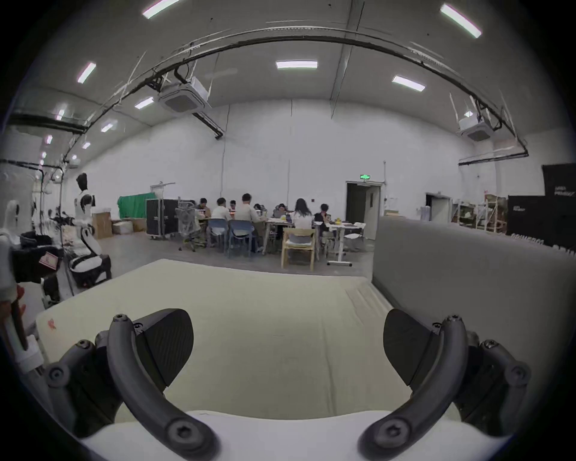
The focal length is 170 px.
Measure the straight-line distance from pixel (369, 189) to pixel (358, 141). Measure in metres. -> approx 2.008 m
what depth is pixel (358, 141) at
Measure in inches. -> It's about 217.3 in away.
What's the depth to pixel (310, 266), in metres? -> Roughly 2.935 m from the viewpoint.
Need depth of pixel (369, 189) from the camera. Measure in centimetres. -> Roughly 638.0 cm.
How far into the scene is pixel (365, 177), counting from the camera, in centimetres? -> About 569.9 cm from the camera.
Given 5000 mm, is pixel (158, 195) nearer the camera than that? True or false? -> false
